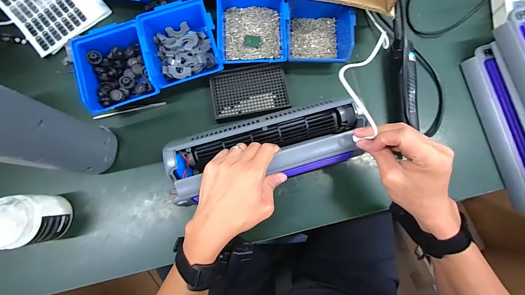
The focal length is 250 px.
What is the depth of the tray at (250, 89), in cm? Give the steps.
Endpoints: (211, 98), (286, 83)
Physical size: about 13.7 cm
Size in pixels = sqrt((286 - 211)^2 + (98 - 83)^2) = 76 px
Distance = focal length * physical size / size in pixels = 250 * 13.7 / 76 = 45.1 cm
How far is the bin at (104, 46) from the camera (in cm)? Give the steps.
Endpoints: (98, 28), (125, 105)
Physical size: about 14.4 cm
Size in pixels = sqrt((125 - 98)^2 + (105 - 28)^2) = 82 px
Distance = focal length * physical size / size in pixels = 250 * 14.4 / 82 = 43.9 cm
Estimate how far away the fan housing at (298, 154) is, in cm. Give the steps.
Endpoints: (167, 176), (366, 120)
Physical size: about 31.2 cm
Size in pixels = sqrt((366 - 167)^2 + (176 - 120)^2) = 207 px
Distance = focal length * physical size / size in pixels = 250 * 31.2 / 207 = 37.7 cm
